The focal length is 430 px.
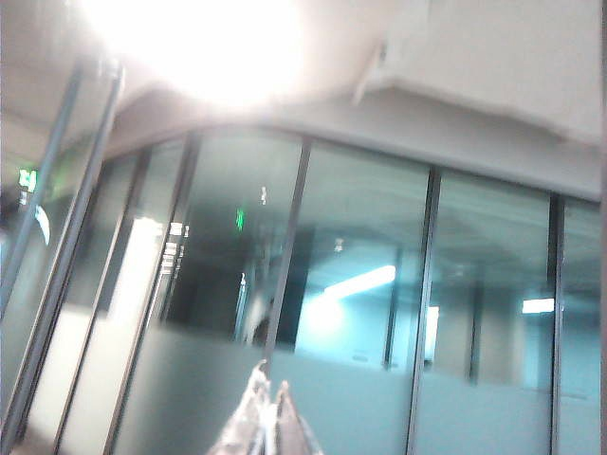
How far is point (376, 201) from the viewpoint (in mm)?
1905

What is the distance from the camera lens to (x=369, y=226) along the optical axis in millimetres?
1908

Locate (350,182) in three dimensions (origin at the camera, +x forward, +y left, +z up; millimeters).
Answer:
(1891, -171, 204)

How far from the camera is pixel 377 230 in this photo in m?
1.91

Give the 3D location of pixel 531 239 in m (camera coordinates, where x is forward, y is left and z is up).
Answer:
(1.950, -0.991, -0.048)

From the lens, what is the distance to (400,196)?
1.91 m

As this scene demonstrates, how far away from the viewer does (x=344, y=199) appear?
1.89m

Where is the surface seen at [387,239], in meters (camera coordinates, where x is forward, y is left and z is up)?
(1.907, -0.337, -0.047)

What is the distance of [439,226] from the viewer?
185.9 centimetres

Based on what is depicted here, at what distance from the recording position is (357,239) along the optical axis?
1901 millimetres

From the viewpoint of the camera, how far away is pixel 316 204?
6.145ft

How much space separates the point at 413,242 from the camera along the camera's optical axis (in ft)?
6.23
